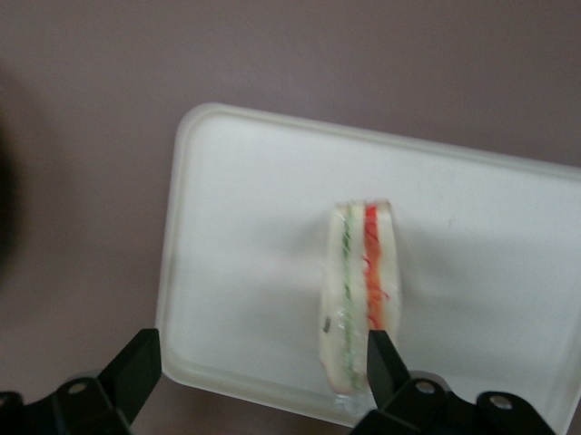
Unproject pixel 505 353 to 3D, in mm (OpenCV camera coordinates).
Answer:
(187, 116, 308)

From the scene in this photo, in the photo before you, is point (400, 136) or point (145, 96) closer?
point (400, 136)

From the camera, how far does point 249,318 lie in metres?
0.334

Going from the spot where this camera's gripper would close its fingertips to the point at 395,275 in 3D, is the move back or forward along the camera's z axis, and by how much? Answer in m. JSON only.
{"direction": "forward", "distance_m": 0.096}

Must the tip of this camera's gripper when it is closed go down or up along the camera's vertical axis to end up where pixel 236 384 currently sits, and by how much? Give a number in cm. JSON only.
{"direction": "down", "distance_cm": 10.8}

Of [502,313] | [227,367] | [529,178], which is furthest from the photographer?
[227,367]

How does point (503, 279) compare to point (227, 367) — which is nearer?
point (503, 279)

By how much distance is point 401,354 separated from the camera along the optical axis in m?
0.320

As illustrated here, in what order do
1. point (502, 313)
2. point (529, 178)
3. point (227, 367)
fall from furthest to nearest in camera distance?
point (227, 367)
point (502, 313)
point (529, 178)

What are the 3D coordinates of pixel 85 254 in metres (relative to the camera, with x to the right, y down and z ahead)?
(-0.205, 0.032, 0.347)

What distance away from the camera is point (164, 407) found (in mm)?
366

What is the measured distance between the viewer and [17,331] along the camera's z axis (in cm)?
37.3

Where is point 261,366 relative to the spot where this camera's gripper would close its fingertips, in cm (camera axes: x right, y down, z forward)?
(-1.8, 8.8, 17.8)

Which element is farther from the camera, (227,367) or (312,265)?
(227,367)

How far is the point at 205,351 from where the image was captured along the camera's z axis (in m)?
0.346

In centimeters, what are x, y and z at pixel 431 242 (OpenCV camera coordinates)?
(11.8, 1.7, 30.0)

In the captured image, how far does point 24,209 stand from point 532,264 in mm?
471

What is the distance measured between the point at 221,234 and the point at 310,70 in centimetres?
16.3

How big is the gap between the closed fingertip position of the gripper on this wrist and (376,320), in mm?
114

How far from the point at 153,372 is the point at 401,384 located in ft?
0.317

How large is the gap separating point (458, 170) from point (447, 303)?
0.115 meters

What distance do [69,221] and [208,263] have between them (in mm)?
146

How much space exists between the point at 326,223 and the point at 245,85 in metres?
0.137

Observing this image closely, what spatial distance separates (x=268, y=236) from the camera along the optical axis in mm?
318

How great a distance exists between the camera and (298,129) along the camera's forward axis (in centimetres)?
29.9

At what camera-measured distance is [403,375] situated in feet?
0.373

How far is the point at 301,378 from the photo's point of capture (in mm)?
338
